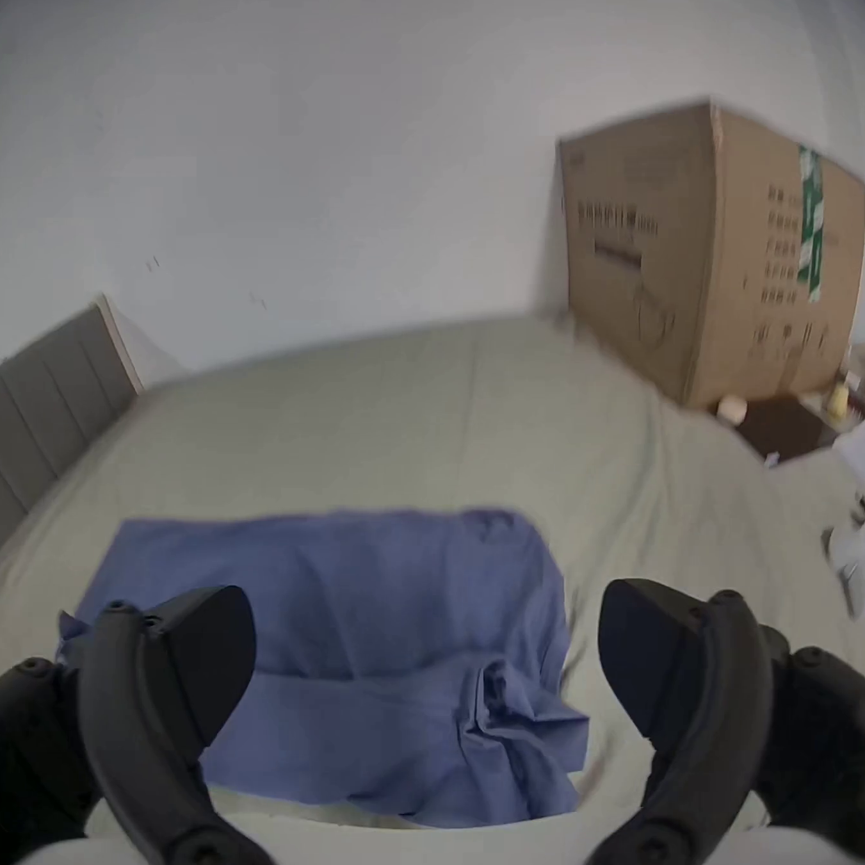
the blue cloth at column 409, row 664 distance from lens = 27.5 centimeters
